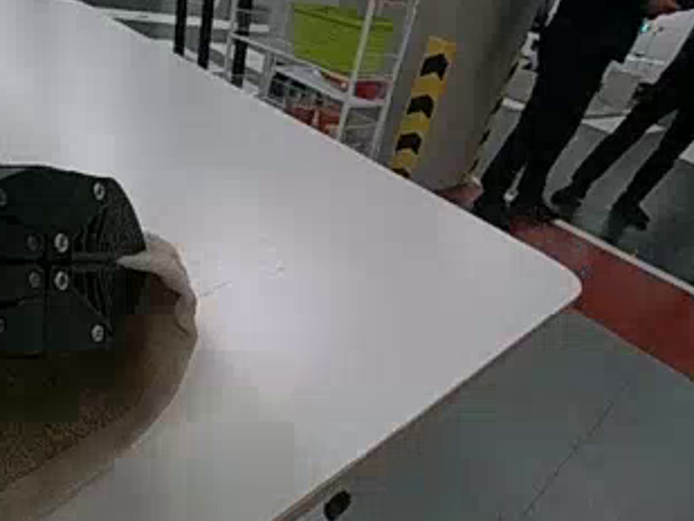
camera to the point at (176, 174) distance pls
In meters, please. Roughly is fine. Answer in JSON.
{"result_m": 0.43}

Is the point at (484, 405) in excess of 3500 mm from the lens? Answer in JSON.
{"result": false}

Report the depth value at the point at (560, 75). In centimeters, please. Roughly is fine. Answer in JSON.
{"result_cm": 229}

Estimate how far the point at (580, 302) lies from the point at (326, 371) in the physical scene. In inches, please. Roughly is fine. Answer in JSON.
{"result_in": 86}

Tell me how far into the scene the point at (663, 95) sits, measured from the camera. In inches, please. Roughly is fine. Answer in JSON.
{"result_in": 109}

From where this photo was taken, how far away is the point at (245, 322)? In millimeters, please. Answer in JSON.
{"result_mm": 288}

